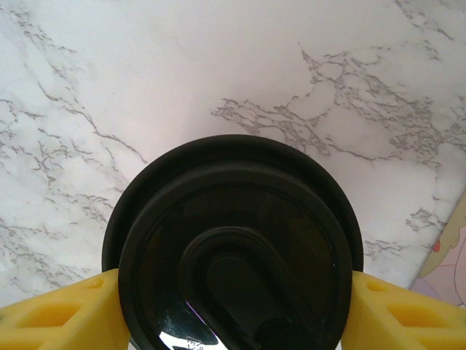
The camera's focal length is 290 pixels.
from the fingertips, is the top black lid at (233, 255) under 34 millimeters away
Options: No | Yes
Yes
